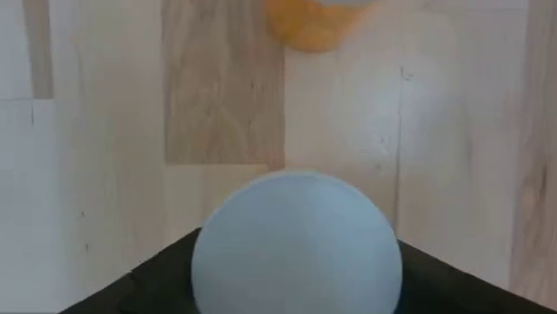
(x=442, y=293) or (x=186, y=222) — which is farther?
(x=186, y=222)

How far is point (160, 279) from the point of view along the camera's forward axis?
0.069 metres

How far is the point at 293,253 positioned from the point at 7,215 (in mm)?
129

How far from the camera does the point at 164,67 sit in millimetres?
139

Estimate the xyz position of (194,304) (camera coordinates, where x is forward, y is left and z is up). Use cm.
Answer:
(8.0, 1.9, -3.3)

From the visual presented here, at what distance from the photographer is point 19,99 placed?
138 millimetres

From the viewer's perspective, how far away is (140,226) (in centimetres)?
14.1

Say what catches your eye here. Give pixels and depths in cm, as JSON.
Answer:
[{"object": "white-capped pill bottle", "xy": [297, 269], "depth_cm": 7.8}]

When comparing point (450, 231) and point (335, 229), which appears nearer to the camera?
point (335, 229)

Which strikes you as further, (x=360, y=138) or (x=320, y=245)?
(x=360, y=138)

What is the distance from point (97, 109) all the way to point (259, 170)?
0.221 feet

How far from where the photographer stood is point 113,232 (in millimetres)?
141

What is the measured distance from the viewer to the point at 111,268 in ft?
0.465

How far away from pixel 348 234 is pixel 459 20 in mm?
103

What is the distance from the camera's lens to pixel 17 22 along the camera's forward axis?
13.6cm

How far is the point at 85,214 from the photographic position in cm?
14.0

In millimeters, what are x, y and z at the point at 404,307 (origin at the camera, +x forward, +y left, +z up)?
(79, -27, -33)

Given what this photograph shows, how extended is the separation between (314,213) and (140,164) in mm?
87
